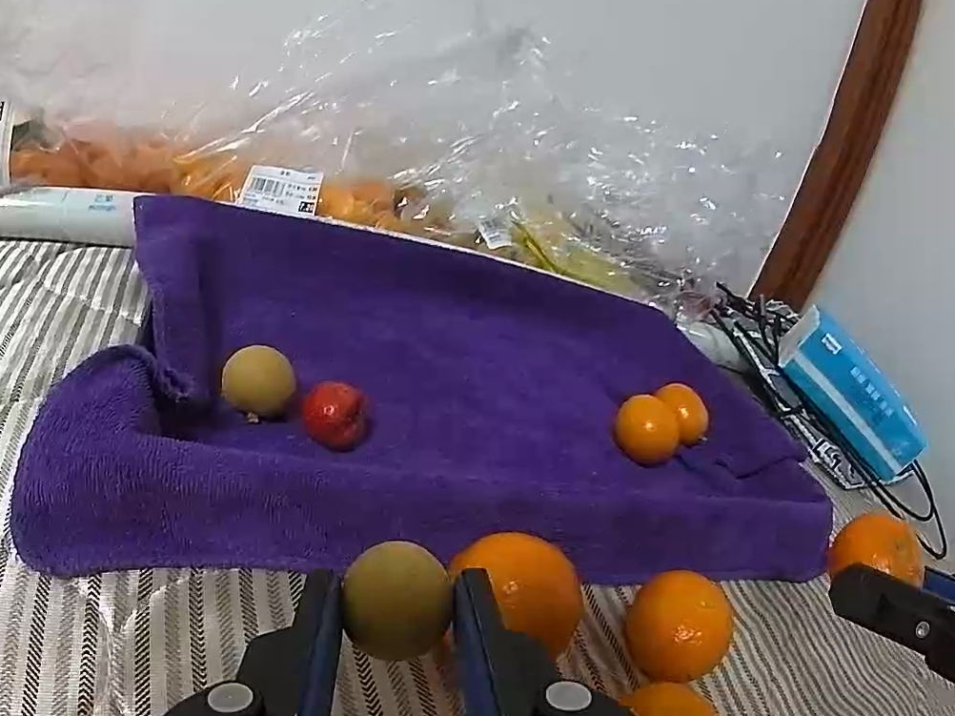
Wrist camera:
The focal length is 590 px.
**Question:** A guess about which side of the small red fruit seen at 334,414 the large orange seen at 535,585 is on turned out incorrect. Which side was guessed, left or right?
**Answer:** left

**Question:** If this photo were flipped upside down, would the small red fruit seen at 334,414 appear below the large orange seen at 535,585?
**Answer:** yes

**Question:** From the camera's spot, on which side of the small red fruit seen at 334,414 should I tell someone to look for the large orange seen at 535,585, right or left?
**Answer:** right

